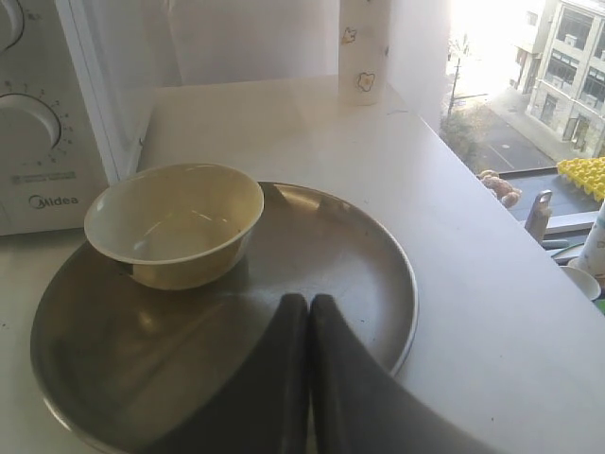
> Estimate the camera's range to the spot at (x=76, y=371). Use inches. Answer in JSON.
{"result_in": 11.4}
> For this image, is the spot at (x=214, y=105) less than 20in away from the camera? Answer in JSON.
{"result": false}
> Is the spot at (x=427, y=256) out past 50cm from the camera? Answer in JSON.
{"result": false}
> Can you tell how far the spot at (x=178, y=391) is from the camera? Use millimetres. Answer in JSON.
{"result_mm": 281}
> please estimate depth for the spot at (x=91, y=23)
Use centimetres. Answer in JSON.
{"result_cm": 36.2}
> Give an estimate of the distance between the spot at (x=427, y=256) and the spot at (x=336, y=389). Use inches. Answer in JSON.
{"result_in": 12.8}
